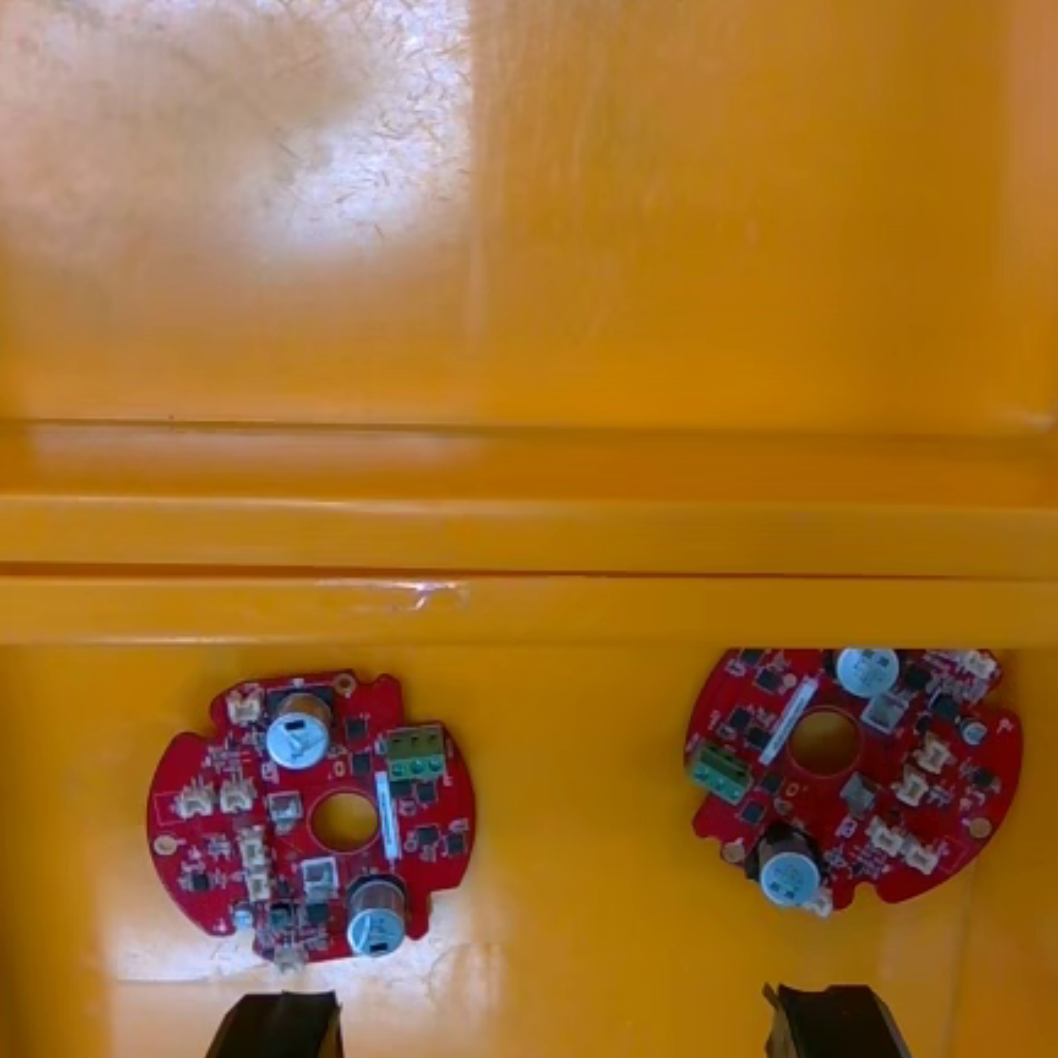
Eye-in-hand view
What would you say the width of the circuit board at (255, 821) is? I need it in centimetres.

9.4 centimetres.

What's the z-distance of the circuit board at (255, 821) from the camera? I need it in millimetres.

275 millimetres.

